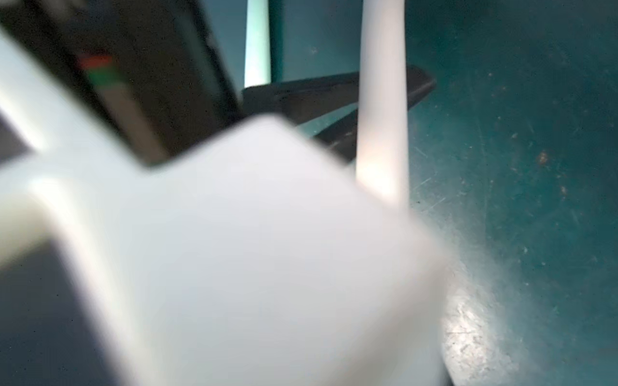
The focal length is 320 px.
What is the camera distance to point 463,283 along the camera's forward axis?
193 mm

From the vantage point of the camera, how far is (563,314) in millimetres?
165

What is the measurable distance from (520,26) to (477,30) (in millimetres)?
23

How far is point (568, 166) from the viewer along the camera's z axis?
0.16 meters

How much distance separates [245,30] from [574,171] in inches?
9.66

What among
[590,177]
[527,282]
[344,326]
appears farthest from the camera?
[527,282]

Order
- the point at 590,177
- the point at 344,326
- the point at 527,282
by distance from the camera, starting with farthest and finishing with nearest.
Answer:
1. the point at 527,282
2. the point at 590,177
3. the point at 344,326

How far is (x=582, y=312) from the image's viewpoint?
0.16m

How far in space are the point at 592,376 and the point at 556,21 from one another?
0.604ft

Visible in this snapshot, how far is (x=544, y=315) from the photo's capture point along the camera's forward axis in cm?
17.0

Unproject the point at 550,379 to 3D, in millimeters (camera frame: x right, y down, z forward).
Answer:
(140, 101, 172)

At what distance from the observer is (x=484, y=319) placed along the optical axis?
0.618 feet

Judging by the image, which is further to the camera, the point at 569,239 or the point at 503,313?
the point at 503,313

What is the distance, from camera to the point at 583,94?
0.15 metres

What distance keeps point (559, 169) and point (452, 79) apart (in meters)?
0.08

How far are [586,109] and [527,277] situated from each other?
9.3 cm

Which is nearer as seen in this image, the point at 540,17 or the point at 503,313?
the point at 540,17

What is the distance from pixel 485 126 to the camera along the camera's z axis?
17.6 cm

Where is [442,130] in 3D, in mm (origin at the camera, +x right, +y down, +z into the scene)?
(84, -37, 190)

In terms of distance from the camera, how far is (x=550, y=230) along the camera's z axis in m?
0.16

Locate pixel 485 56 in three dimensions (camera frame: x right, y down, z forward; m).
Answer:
(0.104, -0.075, 0.172)

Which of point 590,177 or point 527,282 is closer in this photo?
point 590,177
